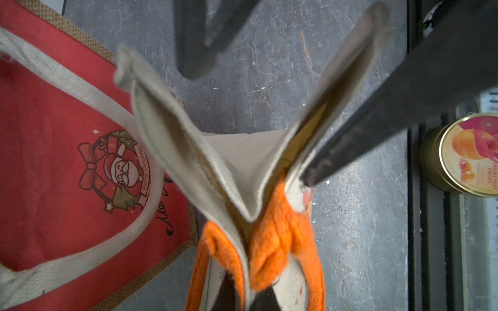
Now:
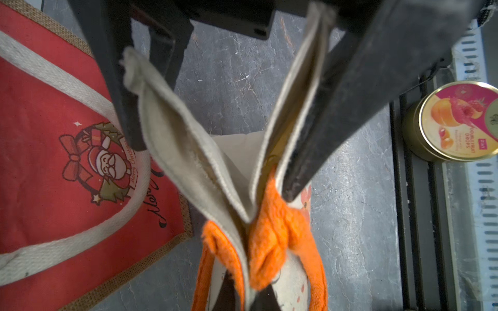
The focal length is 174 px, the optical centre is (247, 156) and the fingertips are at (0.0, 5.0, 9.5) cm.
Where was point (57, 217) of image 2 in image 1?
[72, 227]
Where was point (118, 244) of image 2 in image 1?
[127, 252]
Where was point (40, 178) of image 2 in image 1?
[59, 188]
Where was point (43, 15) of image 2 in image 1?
[71, 24]
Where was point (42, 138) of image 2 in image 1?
[63, 148]
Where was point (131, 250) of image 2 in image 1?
[139, 259]
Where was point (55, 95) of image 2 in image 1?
[77, 105]
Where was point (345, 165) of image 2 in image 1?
[357, 187]
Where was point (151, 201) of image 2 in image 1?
[160, 208]
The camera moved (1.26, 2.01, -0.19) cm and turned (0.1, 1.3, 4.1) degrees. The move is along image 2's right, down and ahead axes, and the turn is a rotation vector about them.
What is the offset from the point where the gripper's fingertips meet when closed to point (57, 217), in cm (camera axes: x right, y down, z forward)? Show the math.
In image 1: (72, 227)
Lens distortion: small
Without the rotation = (72, 227) rotated by (-0.1, -1.3, -4.1) degrees = (69, 242)
Shift in y = 242 − 217 = 25 px
Pixels from centre = 242 − 156 = 86 px
Depth = (focal length × move down − pixels from centre × move ahead) ÷ shift = (174 × 2.01 − 86 × (-0.19)) ÷ 25 = (349.74 − (-16.34)) ÷ 25 = 366.08 ÷ 25 = 14.6 cm
Right of the camera ≈ -16.0 cm
Down from the camera ≈ 4.7 cm
From the fingertips = (right, down, depth) − fingertips = (-16.0, 4.7, 14.6) − (0.0, 5.0, 9.5) = (-16.0, -0.3, 5.1) cm
Would closing now pinch that exact spot? no
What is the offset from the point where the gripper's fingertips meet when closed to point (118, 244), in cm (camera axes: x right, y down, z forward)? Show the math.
In image 1: (127, 252)
Lens distortion: small
Without the rotation = (127, 252) rotated by (-0.1, -1.3, -4.1) degrees = (128, 263)
Shift in y = 263 − 244 = 19 px
Pixels from centre = 263 − 156 = 107 px
Depth = (focal length × move down − pixels from centre × move ahead) ÷ shift = (174 × 2.01 − 107 × (-0.19)) ÷ 19 = (349.74 − (-20.33)) ÷ 19 = 370.07 ÷ 19 = 19.5 cm
Right of the camera ≈ -14.5 cm
Down from the camera ≈ 9.1 cm
From the fingertips = (right, down, depth) − fingertips = (-14.5, 9.1, 19.5) − (0.0, 5.0, 9.5) = (-14.5, 4.1, 10.0) cm
Would closing now pinch that exact spot? no
